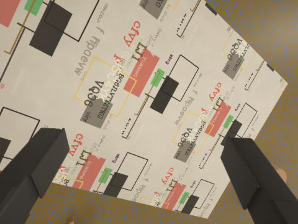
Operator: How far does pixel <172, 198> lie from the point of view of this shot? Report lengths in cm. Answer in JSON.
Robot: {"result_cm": 21.4}
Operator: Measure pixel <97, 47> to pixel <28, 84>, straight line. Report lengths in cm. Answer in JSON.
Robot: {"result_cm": 5.9}
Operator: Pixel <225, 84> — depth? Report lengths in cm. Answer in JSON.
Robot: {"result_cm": 19.8}
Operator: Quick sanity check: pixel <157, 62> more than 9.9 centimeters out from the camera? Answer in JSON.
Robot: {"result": true}
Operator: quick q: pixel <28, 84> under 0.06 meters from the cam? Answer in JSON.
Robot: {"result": false}
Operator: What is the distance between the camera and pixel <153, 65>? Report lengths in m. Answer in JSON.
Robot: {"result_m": 0.162}
